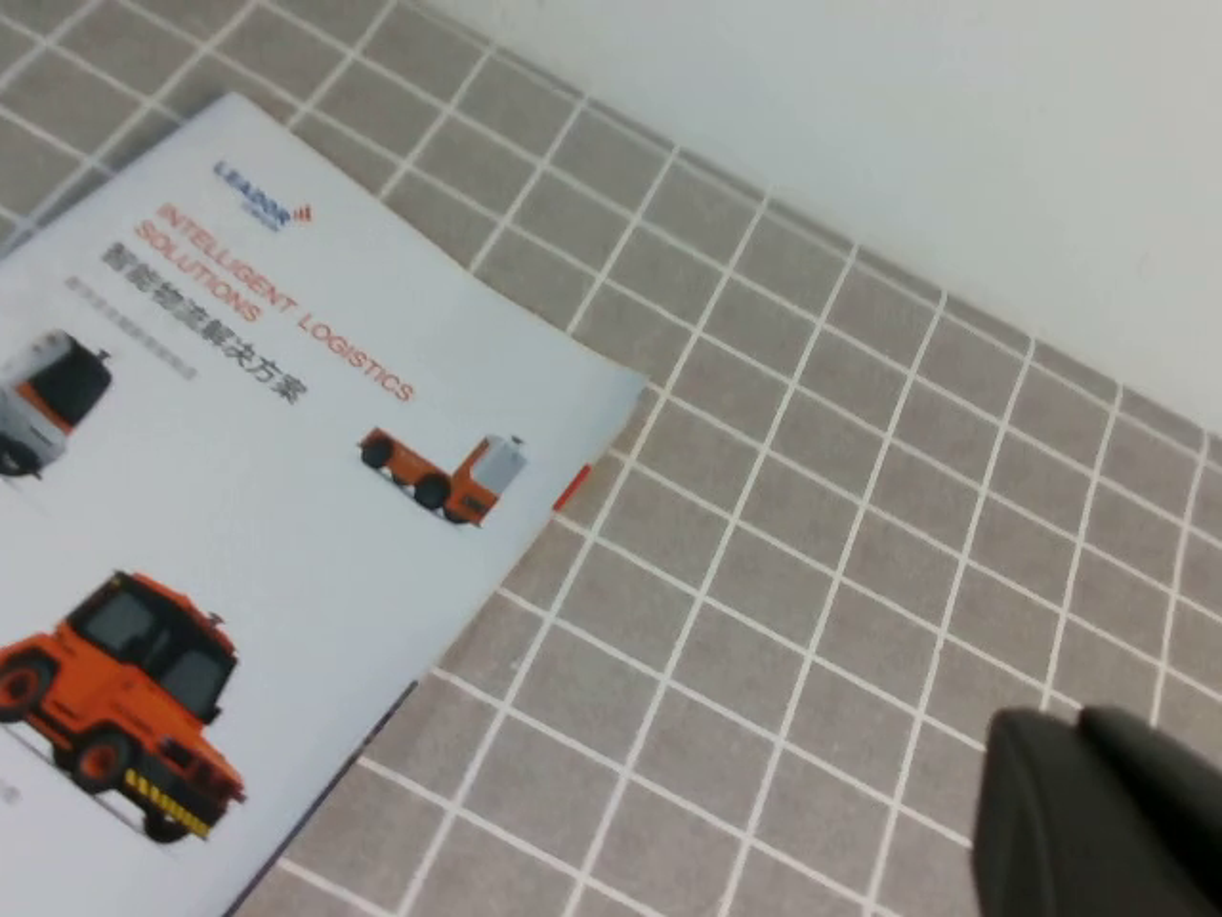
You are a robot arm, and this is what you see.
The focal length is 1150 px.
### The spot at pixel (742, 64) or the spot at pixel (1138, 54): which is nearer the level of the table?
The spot at pixel (742, 64).

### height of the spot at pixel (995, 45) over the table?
About 12.4 cm.

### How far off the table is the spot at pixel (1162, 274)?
About 7.0 cm.

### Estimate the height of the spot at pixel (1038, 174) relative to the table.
About 8.3 cm.

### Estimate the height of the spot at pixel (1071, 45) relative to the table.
About 14.0 cm.

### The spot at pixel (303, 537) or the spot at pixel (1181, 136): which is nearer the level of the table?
The spot at pixel (303, 537).

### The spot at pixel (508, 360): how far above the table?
About 0.0 cm.

